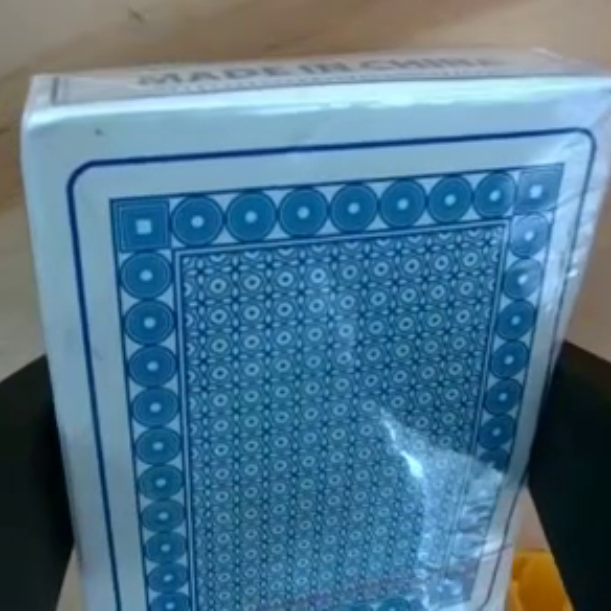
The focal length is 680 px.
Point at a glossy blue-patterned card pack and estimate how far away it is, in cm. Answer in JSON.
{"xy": [314, 216], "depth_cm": 6.6}
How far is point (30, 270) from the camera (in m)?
0.10
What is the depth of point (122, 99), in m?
0.06
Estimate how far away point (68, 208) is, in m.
0.06
